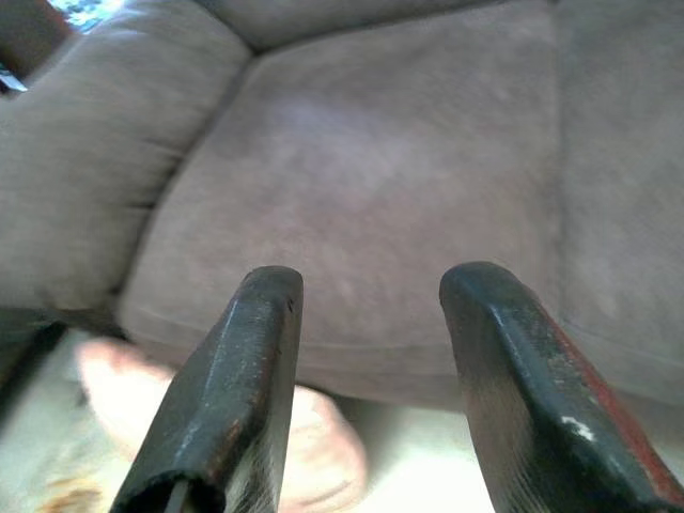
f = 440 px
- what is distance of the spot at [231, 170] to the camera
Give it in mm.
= 531
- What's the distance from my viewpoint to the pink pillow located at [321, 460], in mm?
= 528
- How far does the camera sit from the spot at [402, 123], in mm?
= 467
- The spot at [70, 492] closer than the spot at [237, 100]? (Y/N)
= N
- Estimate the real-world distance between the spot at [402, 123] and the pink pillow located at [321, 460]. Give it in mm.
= 406
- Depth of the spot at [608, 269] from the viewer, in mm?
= 339
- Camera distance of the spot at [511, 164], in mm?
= 404
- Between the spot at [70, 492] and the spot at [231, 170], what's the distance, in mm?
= 784
